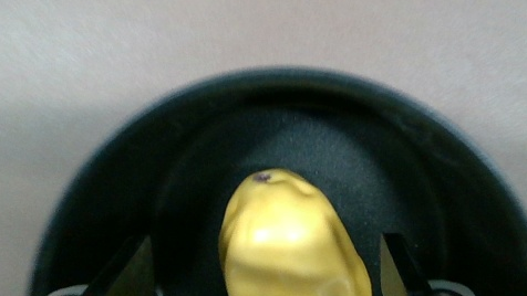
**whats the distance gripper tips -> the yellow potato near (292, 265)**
15 mm.

